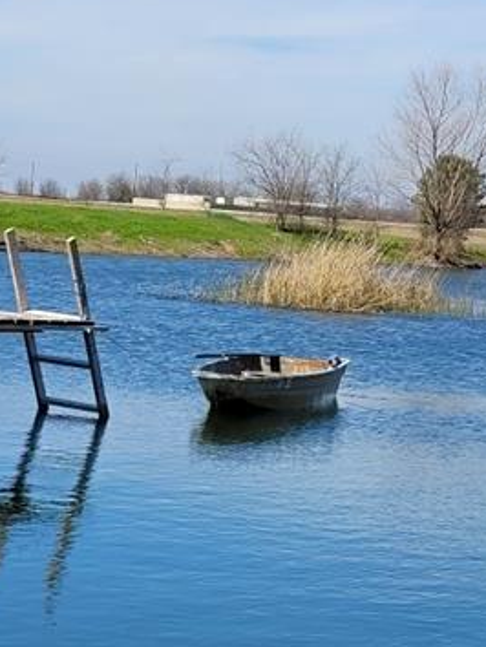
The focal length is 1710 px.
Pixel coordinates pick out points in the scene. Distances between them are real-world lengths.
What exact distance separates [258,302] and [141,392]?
19.2 metres

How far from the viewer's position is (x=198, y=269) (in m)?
72.4

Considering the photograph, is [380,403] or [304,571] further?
[380,403]

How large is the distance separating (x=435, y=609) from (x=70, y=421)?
1161cm

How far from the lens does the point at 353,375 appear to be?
111 feet

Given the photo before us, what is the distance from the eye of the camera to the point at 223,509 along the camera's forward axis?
1868 centimetres

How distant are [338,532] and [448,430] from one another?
9.36 meters

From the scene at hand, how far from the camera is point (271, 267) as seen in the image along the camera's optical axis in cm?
4645

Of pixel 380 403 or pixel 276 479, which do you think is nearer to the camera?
pixel 276 479

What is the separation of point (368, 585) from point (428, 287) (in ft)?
118

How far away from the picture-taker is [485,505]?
1992 centimetres

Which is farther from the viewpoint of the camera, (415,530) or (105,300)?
(105,300)

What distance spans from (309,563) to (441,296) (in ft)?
122

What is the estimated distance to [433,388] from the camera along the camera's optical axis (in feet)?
107

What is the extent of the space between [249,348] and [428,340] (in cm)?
676

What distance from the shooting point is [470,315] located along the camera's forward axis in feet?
171

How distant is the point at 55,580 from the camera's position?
14.9m

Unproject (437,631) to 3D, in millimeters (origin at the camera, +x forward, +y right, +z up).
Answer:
(13750, 1575, -2491)

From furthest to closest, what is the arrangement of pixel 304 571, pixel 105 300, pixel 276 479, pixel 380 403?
pixel 105 300 > pixel 380 403 > pixel 276 479 > pixel 304 571

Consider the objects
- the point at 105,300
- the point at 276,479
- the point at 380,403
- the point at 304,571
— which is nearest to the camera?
the point at 304,571

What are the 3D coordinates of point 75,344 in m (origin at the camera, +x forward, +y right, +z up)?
(38.18, -3.72, -0.47)

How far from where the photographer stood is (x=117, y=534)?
17071 millimetres

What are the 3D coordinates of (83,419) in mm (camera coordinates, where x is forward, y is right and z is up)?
(25515, -2381, -1431)
